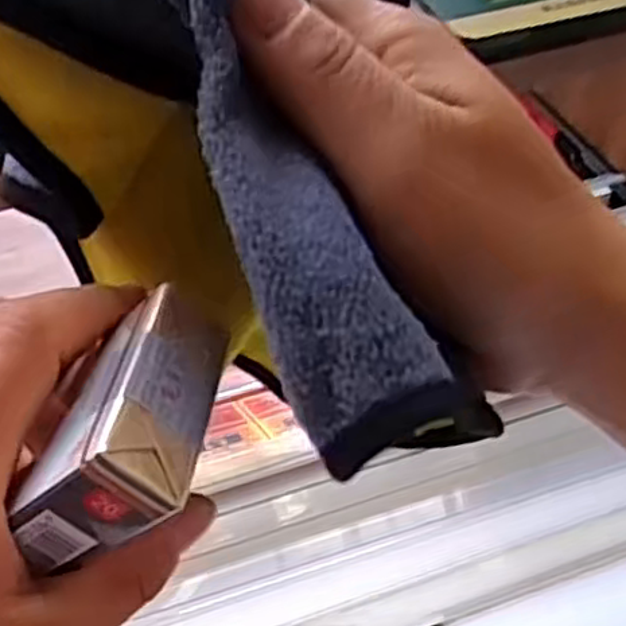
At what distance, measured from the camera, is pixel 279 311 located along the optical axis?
0.177 metres

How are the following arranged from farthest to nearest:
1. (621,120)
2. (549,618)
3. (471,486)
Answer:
(621,120), (471,486), (549,618)

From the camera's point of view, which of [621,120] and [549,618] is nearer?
[549,618]

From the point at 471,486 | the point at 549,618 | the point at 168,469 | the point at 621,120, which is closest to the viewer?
the point at 168,469

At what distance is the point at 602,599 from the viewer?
336mm

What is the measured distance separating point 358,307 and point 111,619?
89 mm

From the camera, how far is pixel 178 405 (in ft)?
0.605

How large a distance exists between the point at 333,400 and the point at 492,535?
0.229 m

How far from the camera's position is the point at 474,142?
19.5 cm

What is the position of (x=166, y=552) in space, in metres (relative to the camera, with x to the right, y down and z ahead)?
(-0.034, 0.055, 0.198)

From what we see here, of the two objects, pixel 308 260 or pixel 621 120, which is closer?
pixel 308 260

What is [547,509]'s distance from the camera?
0.384 metres

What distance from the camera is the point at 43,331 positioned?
0.192 m

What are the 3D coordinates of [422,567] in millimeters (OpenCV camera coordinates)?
(45, 105, 362)

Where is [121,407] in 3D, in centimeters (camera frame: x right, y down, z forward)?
(-3.8, 1.9, 17.4)

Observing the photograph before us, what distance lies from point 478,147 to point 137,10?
0.265 feet

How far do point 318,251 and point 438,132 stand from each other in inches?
1.46

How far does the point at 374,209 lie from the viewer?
19.9cm

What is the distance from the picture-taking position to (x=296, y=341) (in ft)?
0.576

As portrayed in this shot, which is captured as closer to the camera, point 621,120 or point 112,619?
point 112,619

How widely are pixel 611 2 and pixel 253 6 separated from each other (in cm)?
27.2

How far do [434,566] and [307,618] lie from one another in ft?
0.201

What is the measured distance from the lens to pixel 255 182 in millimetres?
187
